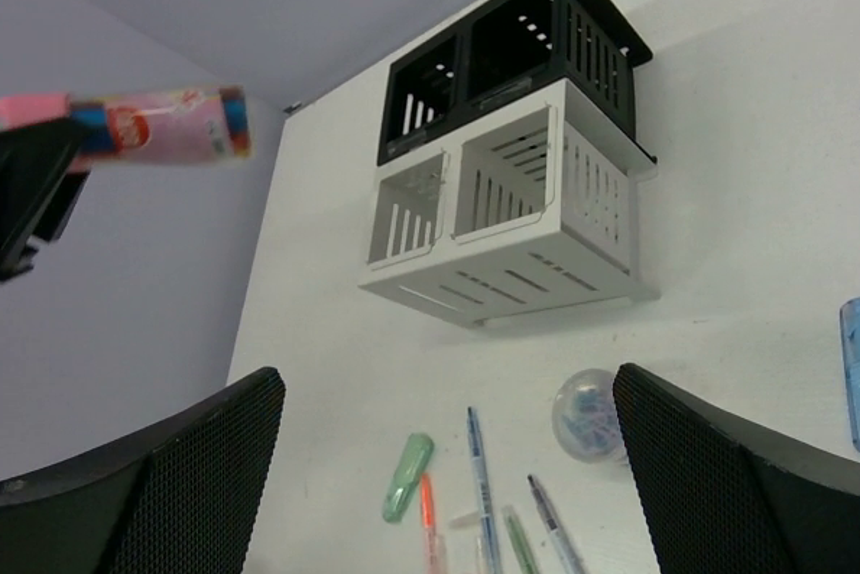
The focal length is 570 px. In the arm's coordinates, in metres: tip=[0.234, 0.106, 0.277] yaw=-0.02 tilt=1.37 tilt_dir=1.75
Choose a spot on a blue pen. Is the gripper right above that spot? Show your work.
Blue pen: pixel (489, 531)
Where the gripper would land: (781, 458)
Offset right in the picture: about -0.218 m
Offset up in the picture: about -0.035 m
Picture right, in the arm's axes = (cos(yaw), sin(yaw)) = (cos(-0.02), sin(-0.02)) = (1.000, -0.020)
Picture up, in the arm's axes = (-sin(yaw), cos(yaw)) = (0.020, 1.000)
Move = offset right * picture right + offset up * picture up = -0.218 * (1.000, -0.020) + (-0.035) * (0.020, 1.000) = (-0.219, -0.031) m
Goal = tip + move = (0.234, 0.106) + (-0.219, -0.031) = (0.015, 0.075) m
Length of the move = sqrt((-0.219)^2 + (-0.031)^2) = 0.221 m
Lined up (within 0.02 m)? 0.221 >= 0.02, so no
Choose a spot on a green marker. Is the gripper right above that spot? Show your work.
Green marker: pixel (518, 537)
Where the gripper would land: (781, 458)
Offset right in the picture: about -0.189 m
Offset up in the picture: about -0.040 m
Picture right, in the arm's axes = (cos(yaw), sin(yaw)) = (cos(-0.02), sin(-0.02)) = (1.000, -0.020)
Picture up, in the arm's axes = (-sin(yaw), cos(yaw)) = (0.020, 1.000)
Move = offset right * picture right + offset up * picture up = -0.189 * (1.000, -0.020) + (-0.040) * (0.020, 1.000) = (-0.190, -0.036) m
Goal = tip + move = (0.234, 0.106) + (-0.190, -0.036) = (0.044, 0.070) m
Length of the move = sqrt((-0.190)^2 + (-0.036)^2) = 0.193 m
Lined up (within 0.02 m)? 0.193 >= 0.02, so no
